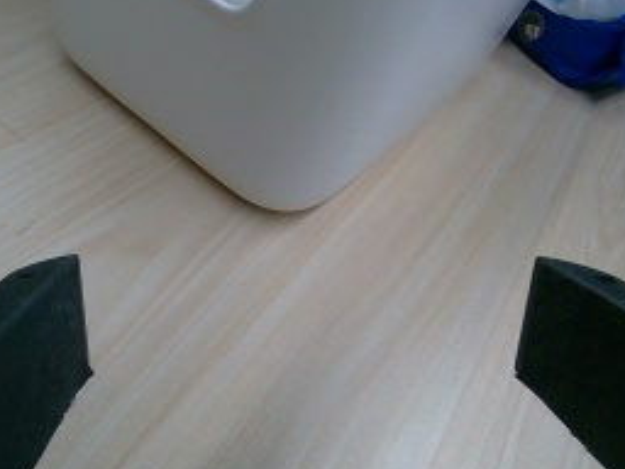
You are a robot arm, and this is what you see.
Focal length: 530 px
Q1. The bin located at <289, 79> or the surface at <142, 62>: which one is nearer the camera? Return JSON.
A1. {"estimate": "bin located at <289, 79>"}

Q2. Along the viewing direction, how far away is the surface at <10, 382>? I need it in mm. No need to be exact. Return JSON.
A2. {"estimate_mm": 68}

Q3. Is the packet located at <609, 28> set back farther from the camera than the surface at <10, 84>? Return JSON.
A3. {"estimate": true}

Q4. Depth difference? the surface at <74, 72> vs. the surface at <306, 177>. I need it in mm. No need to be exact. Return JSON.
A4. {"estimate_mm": 35}

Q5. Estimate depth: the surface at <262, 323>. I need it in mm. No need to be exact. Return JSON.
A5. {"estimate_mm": 208}

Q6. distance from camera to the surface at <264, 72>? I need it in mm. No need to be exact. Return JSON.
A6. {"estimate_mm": 190}

